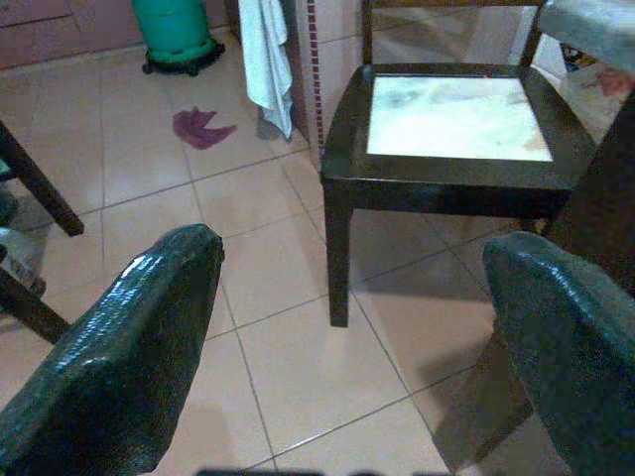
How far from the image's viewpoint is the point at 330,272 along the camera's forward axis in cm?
74.6

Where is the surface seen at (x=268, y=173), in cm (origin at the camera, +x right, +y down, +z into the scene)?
(-15.4, -18.8, 121.3)

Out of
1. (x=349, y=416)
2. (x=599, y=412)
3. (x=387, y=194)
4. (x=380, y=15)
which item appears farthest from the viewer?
(x=380, y=15)

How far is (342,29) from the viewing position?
889 mm

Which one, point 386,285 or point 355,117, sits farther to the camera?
point 386,285

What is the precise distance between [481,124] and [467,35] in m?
0.49

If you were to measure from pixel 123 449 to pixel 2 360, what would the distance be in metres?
1.05

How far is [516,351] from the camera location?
88 mm

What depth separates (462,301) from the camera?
0.88 m

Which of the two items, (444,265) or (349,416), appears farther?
(444,265)

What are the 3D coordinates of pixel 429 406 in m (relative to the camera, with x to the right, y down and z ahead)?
(0.204, 0.317, 0.748)

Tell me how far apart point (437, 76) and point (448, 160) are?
0.26 meters

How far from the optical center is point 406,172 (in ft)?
1.89

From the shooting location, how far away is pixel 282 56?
1.07 metres

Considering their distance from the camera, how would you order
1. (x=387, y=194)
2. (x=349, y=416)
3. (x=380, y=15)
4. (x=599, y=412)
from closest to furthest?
(x=599, y=412) → (x=387, y=194) → (x=349, y=416) → (x=380, y=15)

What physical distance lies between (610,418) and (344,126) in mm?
642

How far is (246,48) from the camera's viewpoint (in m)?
1.05

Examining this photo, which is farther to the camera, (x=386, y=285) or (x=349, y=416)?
(x=386, y=285)

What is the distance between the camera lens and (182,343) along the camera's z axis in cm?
7.8

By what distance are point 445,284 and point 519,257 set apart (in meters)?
0.87

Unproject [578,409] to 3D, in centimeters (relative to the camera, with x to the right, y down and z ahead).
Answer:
(4.4, 2.9, 6.8)

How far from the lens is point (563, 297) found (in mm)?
71

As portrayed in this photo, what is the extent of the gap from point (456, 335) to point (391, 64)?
56.7 cm
